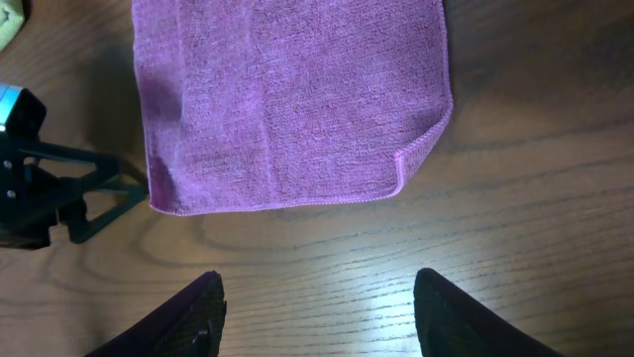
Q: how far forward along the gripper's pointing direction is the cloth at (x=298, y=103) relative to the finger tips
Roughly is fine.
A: 18cm or so.
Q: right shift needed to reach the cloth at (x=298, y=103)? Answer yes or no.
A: no
